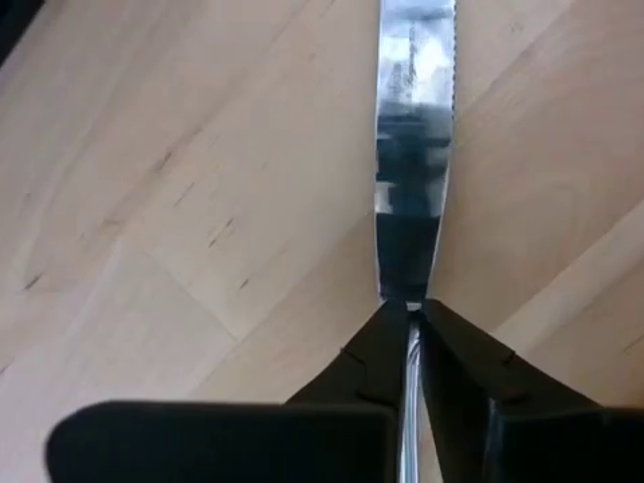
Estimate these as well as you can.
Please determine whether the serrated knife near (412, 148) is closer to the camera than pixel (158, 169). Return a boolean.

True

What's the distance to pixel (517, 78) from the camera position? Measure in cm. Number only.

9.8

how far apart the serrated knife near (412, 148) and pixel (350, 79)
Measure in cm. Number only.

2.4

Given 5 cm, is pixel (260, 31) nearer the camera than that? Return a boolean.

False

